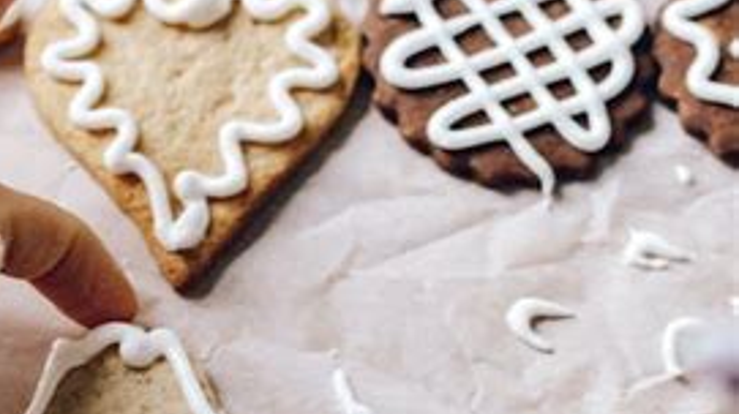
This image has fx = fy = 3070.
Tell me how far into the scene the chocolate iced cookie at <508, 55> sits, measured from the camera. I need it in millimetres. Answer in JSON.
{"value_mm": 625}
